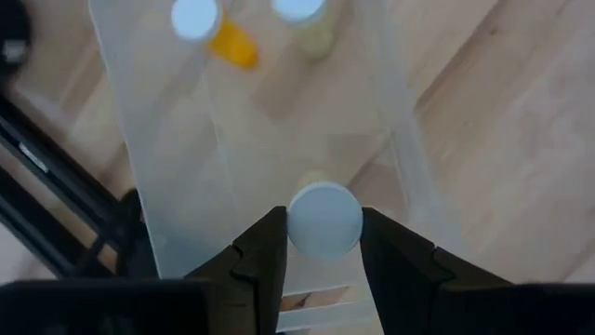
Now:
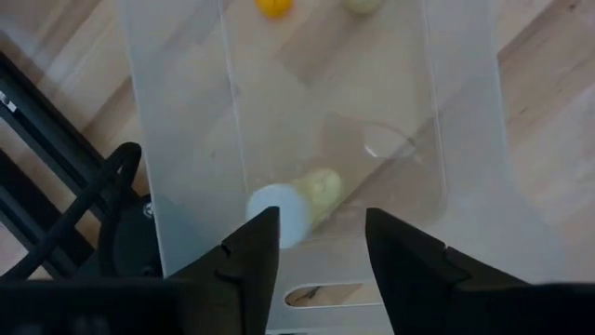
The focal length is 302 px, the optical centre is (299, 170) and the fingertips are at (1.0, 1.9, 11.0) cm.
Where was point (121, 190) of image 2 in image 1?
[131, 225]
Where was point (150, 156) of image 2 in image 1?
[144, 194]
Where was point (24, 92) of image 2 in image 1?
[49, 151]
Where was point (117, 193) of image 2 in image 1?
[128, 227]
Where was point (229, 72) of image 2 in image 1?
[212, 117]
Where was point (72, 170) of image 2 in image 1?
[92, 214]
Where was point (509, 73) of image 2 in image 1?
[448, 92]
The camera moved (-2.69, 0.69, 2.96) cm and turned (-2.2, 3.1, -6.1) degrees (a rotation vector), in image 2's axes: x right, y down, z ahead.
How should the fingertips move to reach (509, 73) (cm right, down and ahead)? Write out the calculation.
Match in image 1: (448, 92)
Lens distortion: small
With the camera's turn undone = (448, 92) rotated by (2.2, -3.1, 6.1) degrees = (437, 97)
Parallax in x = 437 - 509 = -72 px
Pixels from centre = 437 - 299 = 138 px
Depth = (focal length * move right - pixels from centre * move ahead) / parallax = (302 * (-2.69) - 138 * 2.96) / (-72) = (-812.38 - 408.48) / (-72) = -1220.86 / (-72) = 17.0 cm
Right of the camera ~ 12.0 cm
Down from the camera ~ -5.5 cm
Offset = (right, down, depth) - fingertips = (12.0, -5.5, 17.0) - (1.0, 1.9, 11.0) = (11.0, -7.4, 6.0) cm
Between the fingers? no
